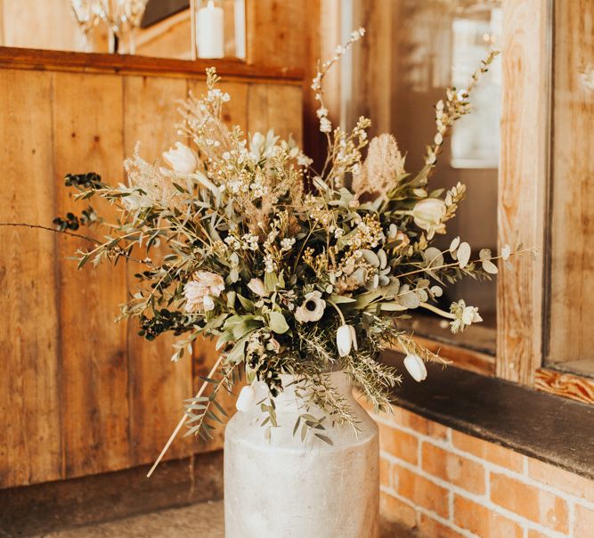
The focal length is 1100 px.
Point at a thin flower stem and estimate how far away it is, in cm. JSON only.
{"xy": [457, 263], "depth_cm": 219.0}
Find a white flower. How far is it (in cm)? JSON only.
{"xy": [202, 291], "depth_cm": 205.0}
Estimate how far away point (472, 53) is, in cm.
365.1
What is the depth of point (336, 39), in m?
3.246
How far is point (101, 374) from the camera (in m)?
2.825
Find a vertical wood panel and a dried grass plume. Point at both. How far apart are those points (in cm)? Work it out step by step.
Vertical wood panel: pixel (93, 287), depth ≈ 279.2 cm
Dried grass plume: pixel (379, 167), depth ≈ 227.2 cm
Difference across the image ≈ 73.7 cm
Depth difference = 279.2 - 227.2 = 52.0 cm
Total distance = √(difference across the image² + depth difference²) = √(73.7² + 52.0²) = 90.2 cm
